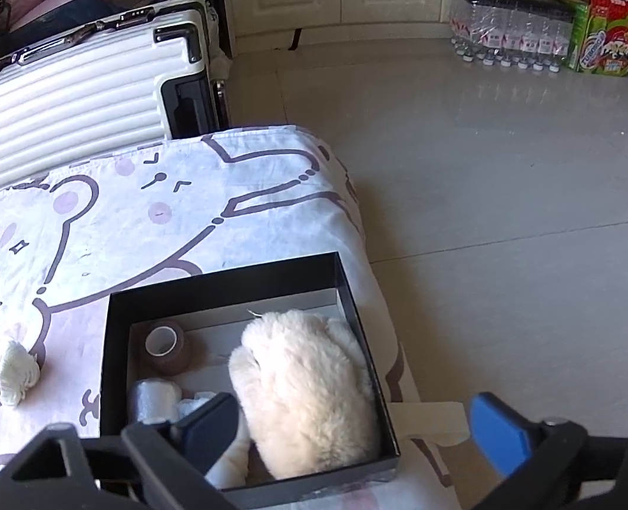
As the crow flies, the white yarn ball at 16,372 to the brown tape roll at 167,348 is 0.163 m.
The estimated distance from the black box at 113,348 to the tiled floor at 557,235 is 0.711 m.
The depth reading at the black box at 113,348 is 0.319 m.
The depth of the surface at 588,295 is 0.601 m.
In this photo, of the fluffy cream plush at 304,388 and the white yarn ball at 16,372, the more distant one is the white yarn ball.
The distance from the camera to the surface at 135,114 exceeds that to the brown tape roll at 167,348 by 0.228 m.
